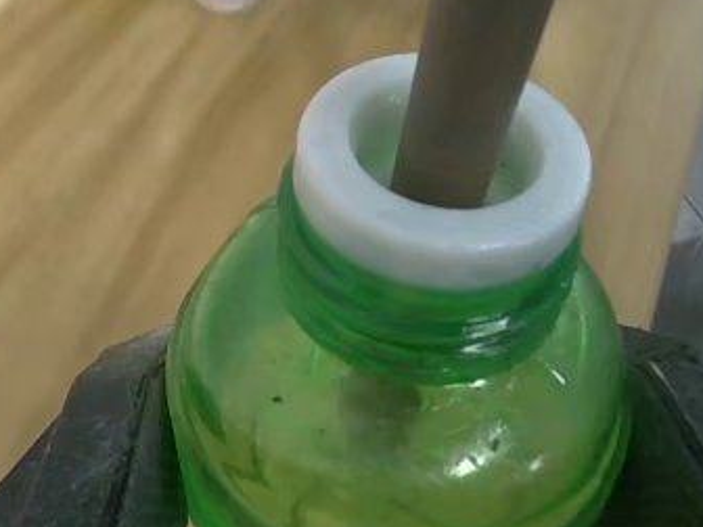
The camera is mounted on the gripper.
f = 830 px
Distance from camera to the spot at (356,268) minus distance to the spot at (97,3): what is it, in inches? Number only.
-8.6
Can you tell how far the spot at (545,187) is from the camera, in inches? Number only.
2.5
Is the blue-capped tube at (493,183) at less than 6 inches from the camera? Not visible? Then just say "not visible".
not visible
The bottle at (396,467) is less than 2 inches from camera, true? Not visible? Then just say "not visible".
No.
